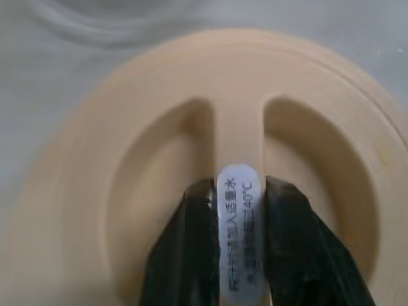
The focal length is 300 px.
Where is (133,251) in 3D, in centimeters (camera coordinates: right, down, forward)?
(-2.2, 3.1, 9.3)

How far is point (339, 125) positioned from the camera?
0.330 feet

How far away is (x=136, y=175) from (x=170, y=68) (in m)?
0.039

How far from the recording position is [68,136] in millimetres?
101

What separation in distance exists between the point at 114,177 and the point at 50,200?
0.021m

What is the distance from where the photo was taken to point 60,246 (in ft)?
0.294

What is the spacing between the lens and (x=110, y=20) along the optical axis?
0.412ft

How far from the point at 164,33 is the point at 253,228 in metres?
0.086

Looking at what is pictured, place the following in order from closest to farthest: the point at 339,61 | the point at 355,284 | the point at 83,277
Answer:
the point at 355,284
the point at 83,277
the point at 339,61

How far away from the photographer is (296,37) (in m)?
0.121

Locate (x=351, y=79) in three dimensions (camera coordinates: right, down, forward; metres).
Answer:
(0.055, -0.027, 0.110)

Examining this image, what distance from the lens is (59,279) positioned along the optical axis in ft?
0.286

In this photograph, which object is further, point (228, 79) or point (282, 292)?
point (228, 79)

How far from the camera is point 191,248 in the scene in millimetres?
64

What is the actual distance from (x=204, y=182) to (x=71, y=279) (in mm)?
49

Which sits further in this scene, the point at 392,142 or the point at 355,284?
the point at 392,142

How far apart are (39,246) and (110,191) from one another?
2.6cm

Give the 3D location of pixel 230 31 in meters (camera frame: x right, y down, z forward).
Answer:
(0.010, -0.048, 0.119)

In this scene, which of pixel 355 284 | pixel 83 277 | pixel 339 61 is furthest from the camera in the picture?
pixel 339 61

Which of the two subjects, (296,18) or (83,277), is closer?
(83,277)

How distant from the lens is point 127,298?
83 mm

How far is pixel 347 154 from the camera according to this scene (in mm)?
100

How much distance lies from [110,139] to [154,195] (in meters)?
0.024
